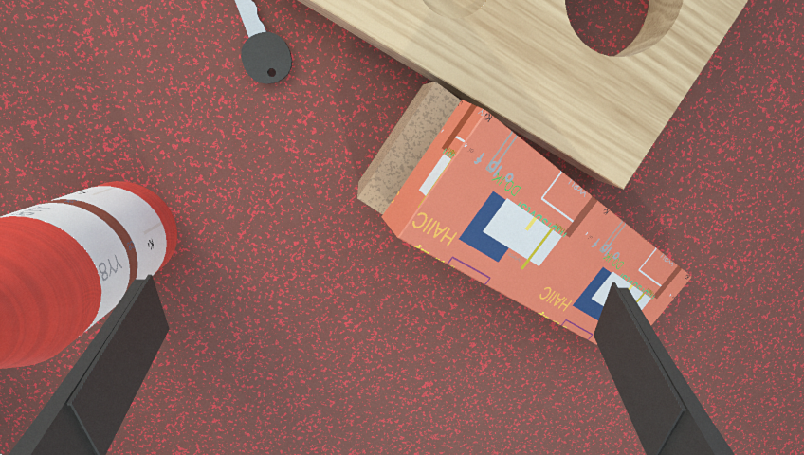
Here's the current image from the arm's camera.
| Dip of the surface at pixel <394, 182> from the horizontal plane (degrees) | 0 |
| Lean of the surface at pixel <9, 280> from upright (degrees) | 26 |
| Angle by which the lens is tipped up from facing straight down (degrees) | 15 |
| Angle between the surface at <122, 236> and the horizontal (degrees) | 90 |
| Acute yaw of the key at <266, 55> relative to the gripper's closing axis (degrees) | 61 |
